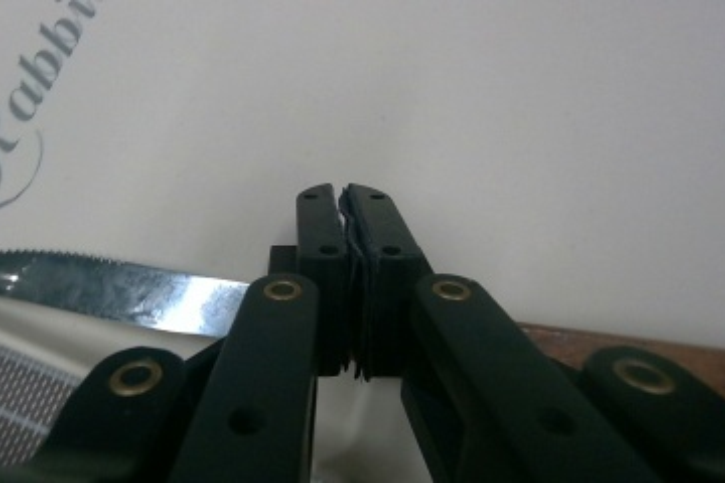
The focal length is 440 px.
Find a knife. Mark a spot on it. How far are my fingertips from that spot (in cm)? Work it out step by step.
Where the fingertips would meet: at (329, 222), depth ≈ 10.8 cm
Knife: at (152, 296), depth ≈ 11.0 cm
Forward = object depth − fingertip depth = 11.0 − 10.8 = 0.2 cm
Right of the fingertips ≈ -4.4 cm
Down from the fingertips ≈ 1.9 cm
Distance = √(forward² + right² + down²) = √(0.2² + (-4.4)² + 1.9²) = 4.8 cm
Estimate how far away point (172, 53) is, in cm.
13.7
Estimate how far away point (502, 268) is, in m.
0.106
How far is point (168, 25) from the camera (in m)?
0.141
